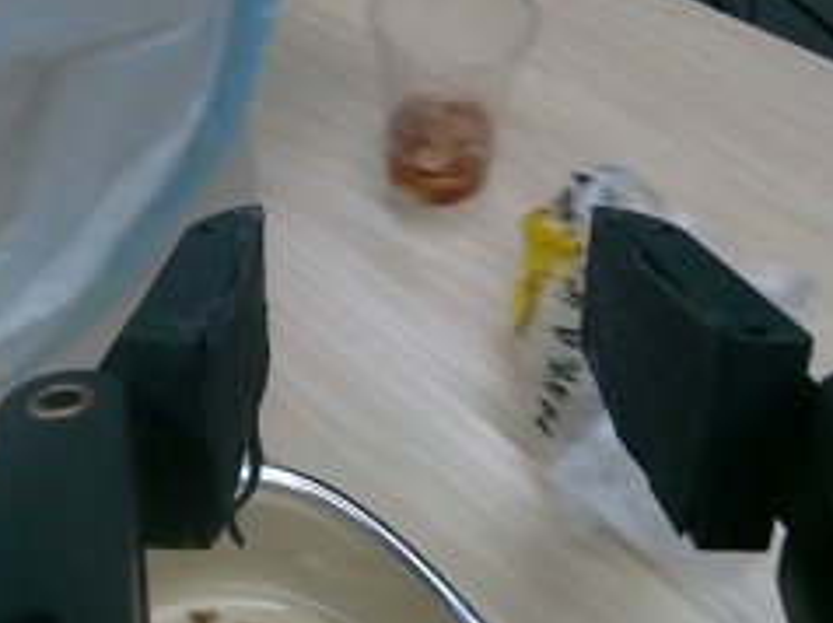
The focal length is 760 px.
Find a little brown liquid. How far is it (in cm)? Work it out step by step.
Position in the image: (439, 134)
Edge pixels: (390, 152), (488, 152)
Apparent span = 488 - 390 = 98 px
True span ≈ 4.5 cm
Depth = focal length × true span / apparent span = 760 × 4.5 / 98 = 34.9 cm
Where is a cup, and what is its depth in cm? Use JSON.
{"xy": [456, 19], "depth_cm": 33.9}
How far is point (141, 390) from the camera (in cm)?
7.0
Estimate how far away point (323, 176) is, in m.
0.378
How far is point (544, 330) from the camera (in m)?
0.272
